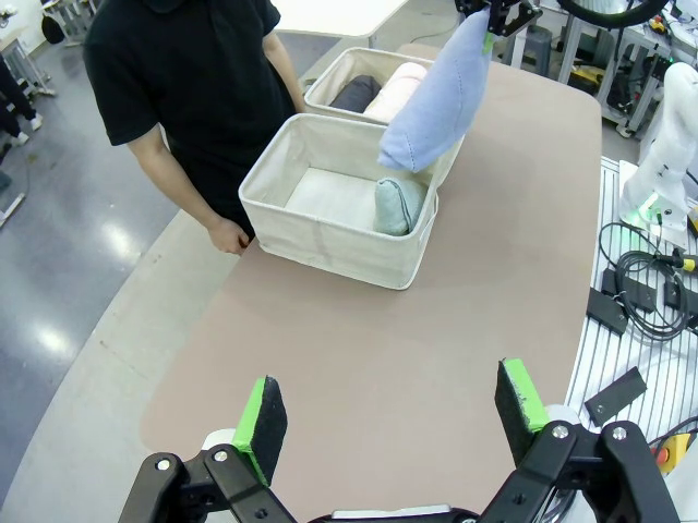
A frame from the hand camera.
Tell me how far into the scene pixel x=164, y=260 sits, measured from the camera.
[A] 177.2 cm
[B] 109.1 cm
[A] 177.2 cm
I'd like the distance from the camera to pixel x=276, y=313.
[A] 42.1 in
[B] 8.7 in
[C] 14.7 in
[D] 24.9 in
[D] 24.9 in
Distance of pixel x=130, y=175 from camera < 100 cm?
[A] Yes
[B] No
[B] No
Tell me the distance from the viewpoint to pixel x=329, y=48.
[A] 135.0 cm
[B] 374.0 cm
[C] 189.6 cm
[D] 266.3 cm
[D] 266.3 cm
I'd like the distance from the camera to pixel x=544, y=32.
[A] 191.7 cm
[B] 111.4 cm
[A] 191.7 cm
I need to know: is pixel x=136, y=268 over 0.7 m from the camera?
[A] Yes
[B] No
[A] Yes
